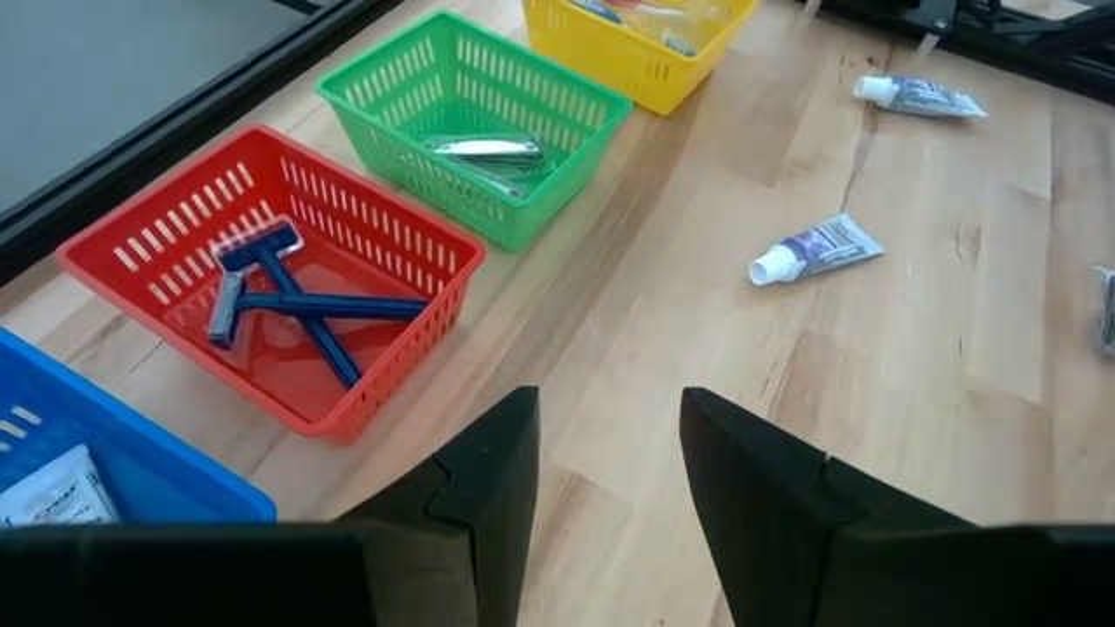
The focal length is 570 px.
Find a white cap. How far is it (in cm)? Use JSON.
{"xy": [772, 269], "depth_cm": 32.5}
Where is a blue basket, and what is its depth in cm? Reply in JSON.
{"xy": [171, 486], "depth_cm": 24.3}
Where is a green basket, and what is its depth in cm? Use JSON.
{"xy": [446, 80], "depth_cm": 39.2}
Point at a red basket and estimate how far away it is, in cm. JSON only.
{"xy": [380, 251], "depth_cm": 30.0}
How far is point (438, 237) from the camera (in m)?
0.271
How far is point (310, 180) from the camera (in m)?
0.293
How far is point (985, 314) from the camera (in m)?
0.341
